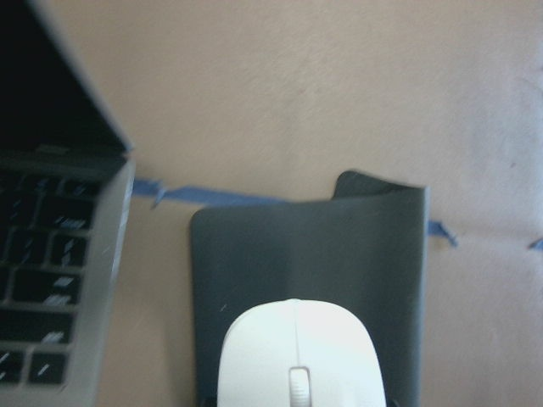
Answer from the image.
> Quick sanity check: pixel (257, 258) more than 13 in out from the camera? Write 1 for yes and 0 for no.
0
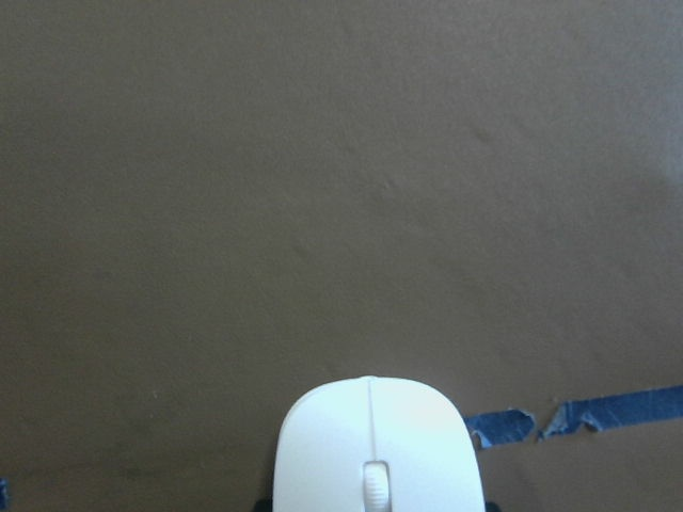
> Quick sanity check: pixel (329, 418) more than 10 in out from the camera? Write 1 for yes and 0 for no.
0
